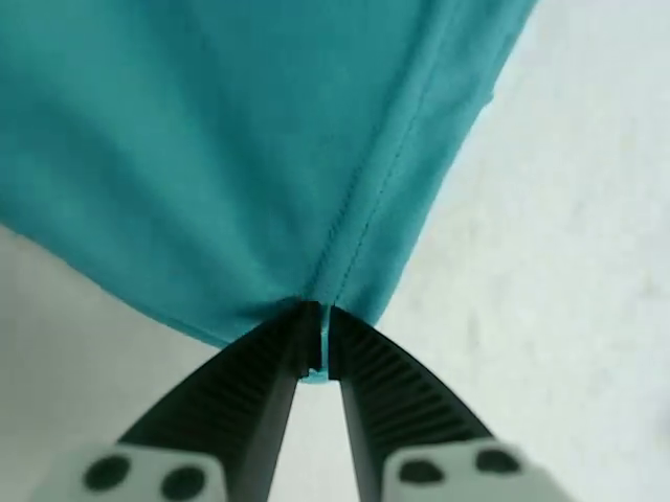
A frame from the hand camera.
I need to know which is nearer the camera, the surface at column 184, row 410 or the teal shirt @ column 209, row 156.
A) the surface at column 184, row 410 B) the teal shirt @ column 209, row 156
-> A
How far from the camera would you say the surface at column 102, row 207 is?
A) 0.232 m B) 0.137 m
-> B
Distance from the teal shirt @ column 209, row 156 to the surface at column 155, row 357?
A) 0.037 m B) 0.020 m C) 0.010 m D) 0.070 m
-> D
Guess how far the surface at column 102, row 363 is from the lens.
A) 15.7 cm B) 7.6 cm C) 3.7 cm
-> A
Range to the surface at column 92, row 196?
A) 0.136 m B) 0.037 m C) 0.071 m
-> A
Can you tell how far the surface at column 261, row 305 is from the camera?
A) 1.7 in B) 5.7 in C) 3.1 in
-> B
